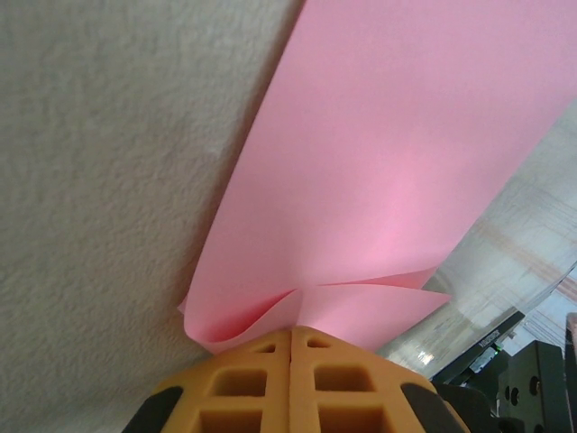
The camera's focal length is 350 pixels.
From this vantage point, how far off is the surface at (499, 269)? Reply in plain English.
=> In camera coordinates, the surface at (499, 269) has a depth of 21.4 centimeters.
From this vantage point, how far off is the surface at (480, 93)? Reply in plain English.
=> In camera coordinates, the surface at (480, 93) has a depth of 8.0 centimeters.
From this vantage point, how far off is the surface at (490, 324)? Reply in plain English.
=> In camera coordinates, the surface at (490, 324) has a depth of 37.9 centimeters.
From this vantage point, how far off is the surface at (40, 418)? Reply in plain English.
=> In camera coordinates, the surface at (40, 418) has a depth of 5.8 centimeters.
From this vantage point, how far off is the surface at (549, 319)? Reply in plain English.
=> In camera coordinates, the surface at (549, 319) has a depth of 62.1 centimeters.
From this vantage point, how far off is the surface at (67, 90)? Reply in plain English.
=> In camera coordinates, the surface at (67, 90) has a depth of 3.4 centimeters.
